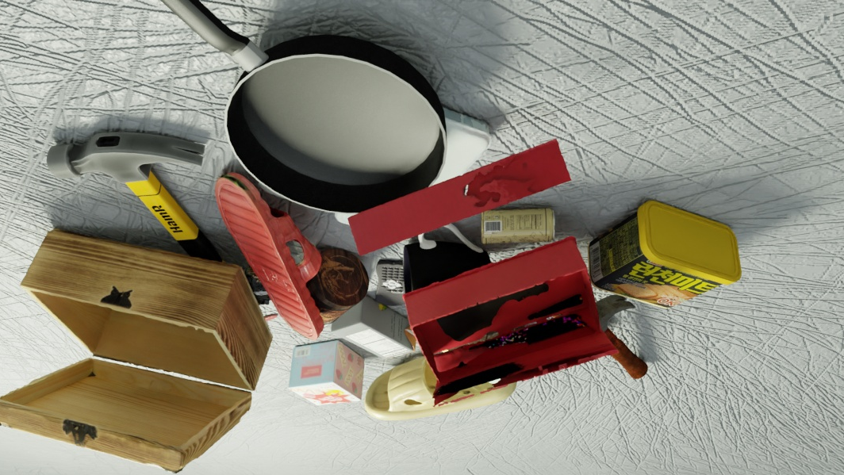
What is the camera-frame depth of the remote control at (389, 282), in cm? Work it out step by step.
Edges: (390, 258), (389, 306)
Actual size parallel to the image plane ≈ 6.6 cm
Size in the image = √((390 - 389)² + (306 - 258)²) = 48 px
Focal length ≈ 730 px
Depth = focal length × actual size / size in the image = 730 × 6.6 / 48 = 100.4 cm
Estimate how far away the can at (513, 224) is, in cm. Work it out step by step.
Edges: (481, 227), (554, 224)
Actual size parallel to the image plane ≈ 8.4 cm
Size in the image = √((554 - 481)² + (227 - 224)²) = 73 px
Depth = focal length × actual size / size in the image = 730 × 8.4 / 73 = 84.0 cm
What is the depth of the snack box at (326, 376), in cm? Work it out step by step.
Edges: (290, 372), (364, 372)
Actual size parallel to the image plane ≈ 12.6 cm
Size in the image = 364 - 290 = 74 px
Depth = focal length × actual size / size in the image = 730 × 12.6 / 74 = 124.3 cm
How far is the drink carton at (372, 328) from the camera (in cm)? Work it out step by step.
Edges: (338, 317), (414, 350)
Actual size parallel to the image plane ≈ 12.5 cm
Size in the image = √((414 - 338)² + (350 - 317)²) = 83 px
Depth = focal length × actual size / size in the image = 730 × 12.5 / 83 = 109.9 cm
